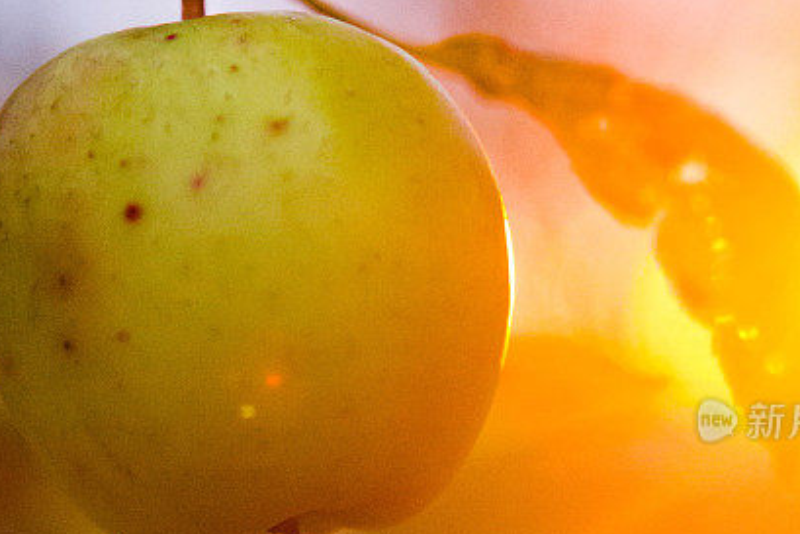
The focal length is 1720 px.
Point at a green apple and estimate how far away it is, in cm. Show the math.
Location: (237, 280)
Edges: (42, 69), (437, 488)
Apparent size = √((437 - 42)² + (488 - 69)²) = 576 px
Actual size ≈ 6.8 cm
Distance = focal length · actual size / apparent size = 1720 · 6.8 / 576 = 20.3 cm
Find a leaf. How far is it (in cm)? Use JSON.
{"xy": [691, 208], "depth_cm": 25.6}
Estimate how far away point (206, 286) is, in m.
0.198
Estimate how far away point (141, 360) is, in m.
0.201
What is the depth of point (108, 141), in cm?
20.1
